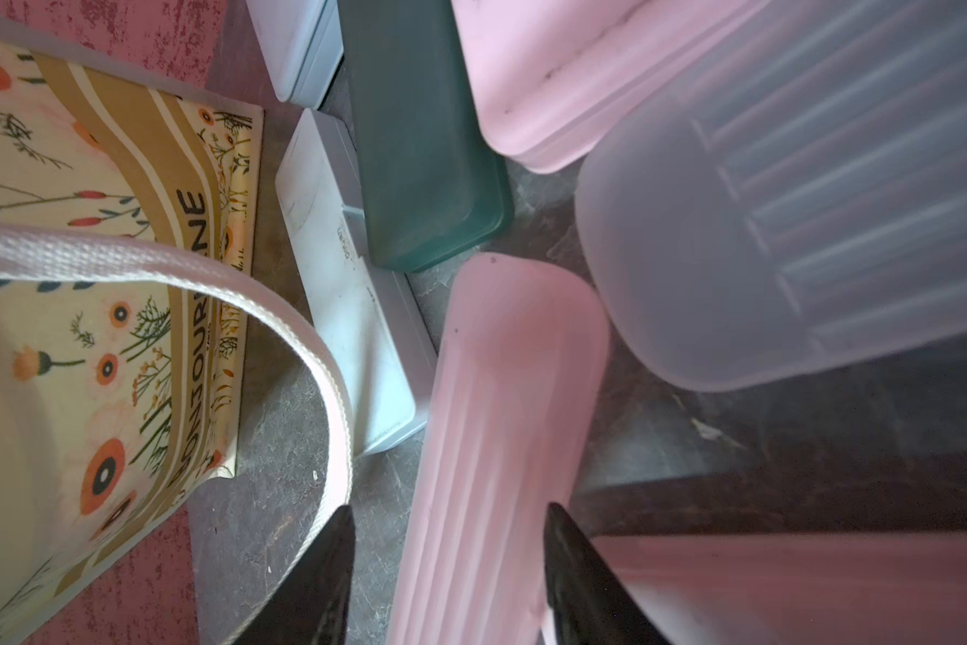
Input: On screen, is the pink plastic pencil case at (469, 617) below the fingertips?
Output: Yes.
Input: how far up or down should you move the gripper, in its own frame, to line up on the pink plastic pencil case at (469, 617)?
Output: 2.1in down.
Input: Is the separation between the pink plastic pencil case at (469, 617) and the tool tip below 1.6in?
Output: No.
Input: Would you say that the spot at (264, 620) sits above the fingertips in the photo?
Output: No.
